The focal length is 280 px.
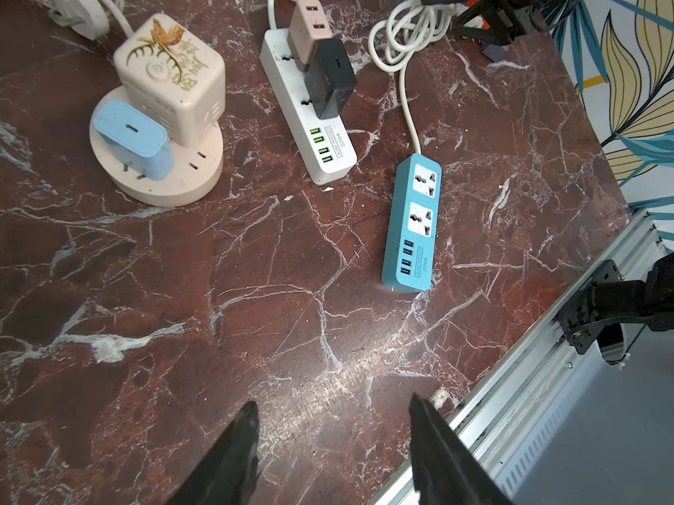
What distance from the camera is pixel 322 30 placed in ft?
0.91

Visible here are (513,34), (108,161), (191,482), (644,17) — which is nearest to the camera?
(191,482)

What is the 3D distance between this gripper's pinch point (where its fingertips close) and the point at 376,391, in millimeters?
246

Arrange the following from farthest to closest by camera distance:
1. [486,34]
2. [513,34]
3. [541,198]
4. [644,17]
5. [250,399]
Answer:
[644,17], [541,198], [486,34], [513,34], [250,399]

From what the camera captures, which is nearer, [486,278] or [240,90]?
[240,90]

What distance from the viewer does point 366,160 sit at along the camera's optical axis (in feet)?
1.19

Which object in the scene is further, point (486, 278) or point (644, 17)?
point (644, 17)

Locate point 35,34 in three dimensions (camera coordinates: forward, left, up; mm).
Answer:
(246, 265, 180)

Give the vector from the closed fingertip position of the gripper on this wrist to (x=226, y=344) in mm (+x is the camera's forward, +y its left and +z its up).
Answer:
(171, 104, -31)

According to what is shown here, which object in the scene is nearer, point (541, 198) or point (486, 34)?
point (486, 34)

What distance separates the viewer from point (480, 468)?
0.218 feet

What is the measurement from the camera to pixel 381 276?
0.34 m

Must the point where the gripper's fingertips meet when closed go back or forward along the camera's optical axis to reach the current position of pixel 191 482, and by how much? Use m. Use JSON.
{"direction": "back", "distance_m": 0.032}

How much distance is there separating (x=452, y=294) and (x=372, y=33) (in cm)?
35.2

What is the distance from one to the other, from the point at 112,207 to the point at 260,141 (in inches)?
6.00

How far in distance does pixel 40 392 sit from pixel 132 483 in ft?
0.32

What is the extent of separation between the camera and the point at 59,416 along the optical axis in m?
0.21

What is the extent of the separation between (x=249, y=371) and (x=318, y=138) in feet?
0.77

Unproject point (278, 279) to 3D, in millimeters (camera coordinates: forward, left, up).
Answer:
(295, 61, -27)

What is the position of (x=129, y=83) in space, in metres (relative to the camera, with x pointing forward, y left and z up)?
(0.199, 0.146, 0.112)

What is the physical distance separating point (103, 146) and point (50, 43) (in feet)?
0.38

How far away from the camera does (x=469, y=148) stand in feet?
1.45

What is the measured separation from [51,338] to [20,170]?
0.427 feet

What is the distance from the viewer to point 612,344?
492 mm

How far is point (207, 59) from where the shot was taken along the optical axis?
21.3 cm

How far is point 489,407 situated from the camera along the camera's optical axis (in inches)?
14.69

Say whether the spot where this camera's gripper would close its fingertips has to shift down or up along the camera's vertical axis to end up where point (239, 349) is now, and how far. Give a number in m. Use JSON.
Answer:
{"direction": "down", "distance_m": 0.036}
